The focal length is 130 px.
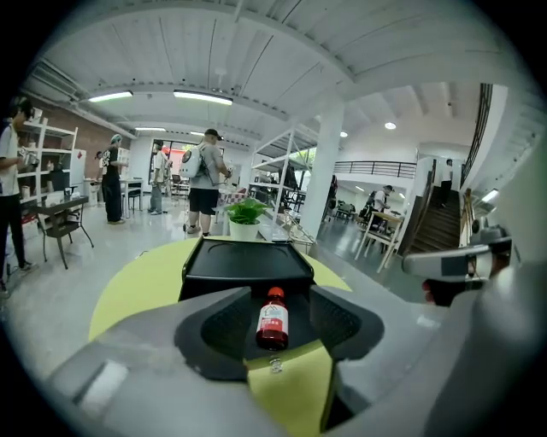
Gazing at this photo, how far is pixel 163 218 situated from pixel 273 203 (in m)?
2.253

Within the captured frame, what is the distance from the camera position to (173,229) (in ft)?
6.009

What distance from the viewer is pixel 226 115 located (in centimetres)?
275.3

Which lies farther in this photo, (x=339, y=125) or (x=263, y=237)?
(x=263, y=237)

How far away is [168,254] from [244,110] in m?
3.581

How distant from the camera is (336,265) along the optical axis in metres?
1.411

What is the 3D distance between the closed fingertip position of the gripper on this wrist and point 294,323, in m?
0.150

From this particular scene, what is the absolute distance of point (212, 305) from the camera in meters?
0.067

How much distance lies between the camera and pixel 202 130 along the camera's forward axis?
337.3 cm

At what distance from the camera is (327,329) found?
79 millimetres

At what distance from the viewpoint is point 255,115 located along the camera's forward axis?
269.1 centimetres

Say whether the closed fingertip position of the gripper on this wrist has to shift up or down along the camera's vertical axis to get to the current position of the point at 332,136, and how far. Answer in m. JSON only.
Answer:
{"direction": "up", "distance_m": 1.233}

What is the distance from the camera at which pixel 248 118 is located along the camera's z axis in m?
2.855

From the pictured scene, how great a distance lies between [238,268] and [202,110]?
13.682 ft

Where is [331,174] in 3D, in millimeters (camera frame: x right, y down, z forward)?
(769, -671, 1681)

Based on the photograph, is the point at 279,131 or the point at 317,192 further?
the point at 279,131

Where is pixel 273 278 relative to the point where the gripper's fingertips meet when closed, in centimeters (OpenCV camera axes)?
(-1.4, 4.8, 10.8)

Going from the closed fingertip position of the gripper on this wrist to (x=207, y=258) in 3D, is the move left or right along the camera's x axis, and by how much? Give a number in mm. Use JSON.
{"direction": "left", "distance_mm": 144}

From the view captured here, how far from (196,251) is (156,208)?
11.169 feet

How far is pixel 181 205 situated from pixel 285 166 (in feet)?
11.033

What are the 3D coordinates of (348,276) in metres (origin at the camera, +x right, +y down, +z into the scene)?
(0.756, 0.575, 1.203)

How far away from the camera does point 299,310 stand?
220 millimetres

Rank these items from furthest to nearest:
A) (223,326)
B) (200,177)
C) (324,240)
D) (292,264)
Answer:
(324,240) → (200,177) → (292,264) → (223,326)

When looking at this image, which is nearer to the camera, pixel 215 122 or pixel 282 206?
pixel 282 206

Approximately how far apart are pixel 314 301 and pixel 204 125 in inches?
186.80

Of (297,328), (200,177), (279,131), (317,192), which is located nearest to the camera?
(297,328)

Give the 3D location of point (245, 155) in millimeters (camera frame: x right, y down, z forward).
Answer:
(-1232, -2643, 4727)
